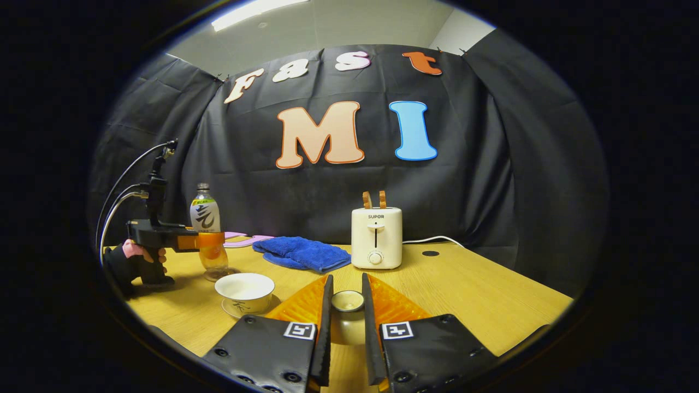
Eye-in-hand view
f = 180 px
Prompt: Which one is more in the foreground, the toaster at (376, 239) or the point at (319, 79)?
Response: Looking at the toaster at (376, 239) and the point at (319, 79), the camera sits closer to the toaster at (376, 239).

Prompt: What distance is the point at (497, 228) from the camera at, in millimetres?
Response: From the viewpoint of this photo, the point at (497, 228) is 485 mm away.

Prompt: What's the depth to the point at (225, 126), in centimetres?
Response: From the lens, the point at (225, 126) is about 77.8 cm away.

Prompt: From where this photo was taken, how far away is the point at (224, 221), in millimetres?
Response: The point at (224, 221) sits 791 mm from the camera.

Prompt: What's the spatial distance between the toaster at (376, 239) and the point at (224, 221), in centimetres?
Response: Straight-line distance, the toaster at (376, 239) to the point at (224, 221): 86.4 cm.

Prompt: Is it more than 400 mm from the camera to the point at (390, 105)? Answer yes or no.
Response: yes

